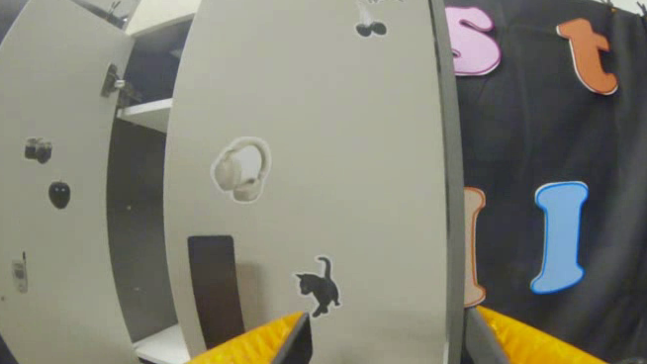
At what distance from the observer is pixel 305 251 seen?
0.258 m

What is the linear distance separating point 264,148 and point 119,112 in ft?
1.220

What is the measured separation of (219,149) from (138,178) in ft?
1.210

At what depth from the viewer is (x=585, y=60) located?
0.576 m

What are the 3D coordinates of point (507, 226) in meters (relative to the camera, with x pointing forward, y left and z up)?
(0.620, -0.409, -0.115)

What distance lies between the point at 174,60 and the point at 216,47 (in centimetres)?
43.1

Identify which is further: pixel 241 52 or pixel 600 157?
pixel 600 157

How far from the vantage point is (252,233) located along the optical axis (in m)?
0.245

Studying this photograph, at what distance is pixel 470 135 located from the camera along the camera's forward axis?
0.638 metres

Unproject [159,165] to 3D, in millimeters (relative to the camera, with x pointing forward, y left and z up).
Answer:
(567, 327, 36)

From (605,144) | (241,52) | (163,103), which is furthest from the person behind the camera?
(605,144)

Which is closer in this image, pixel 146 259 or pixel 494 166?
pixel 146 259

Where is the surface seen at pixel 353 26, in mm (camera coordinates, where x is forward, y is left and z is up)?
(285, -24, 179)

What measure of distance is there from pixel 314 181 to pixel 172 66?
1.687 feet

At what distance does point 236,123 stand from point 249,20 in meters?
0.113

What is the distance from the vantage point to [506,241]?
619 millimetres

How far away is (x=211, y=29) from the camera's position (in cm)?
23.8

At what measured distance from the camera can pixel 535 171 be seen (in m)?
0.608

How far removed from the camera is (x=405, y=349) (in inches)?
10.91

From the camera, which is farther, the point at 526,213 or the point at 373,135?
the point at 526,213

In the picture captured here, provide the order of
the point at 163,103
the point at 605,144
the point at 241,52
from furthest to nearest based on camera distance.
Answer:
the point at 605,144 > the point at 163,103 > the point at 241,52

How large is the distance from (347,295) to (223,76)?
0.782 ft

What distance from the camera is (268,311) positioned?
243 millimetres
